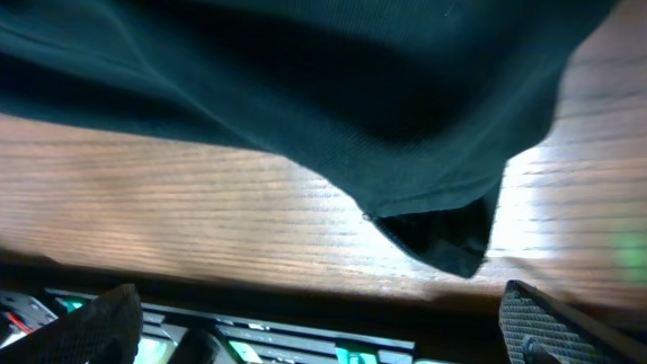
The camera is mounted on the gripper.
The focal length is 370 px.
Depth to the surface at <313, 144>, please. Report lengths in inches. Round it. About 4 in.
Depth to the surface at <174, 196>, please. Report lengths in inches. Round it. About 8 in.
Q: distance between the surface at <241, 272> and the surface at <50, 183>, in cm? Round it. About 13 cm.
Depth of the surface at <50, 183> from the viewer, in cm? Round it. About 22 cm.
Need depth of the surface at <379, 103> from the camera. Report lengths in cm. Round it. About 10 cm.
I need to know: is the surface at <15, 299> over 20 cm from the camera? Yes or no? Yes.
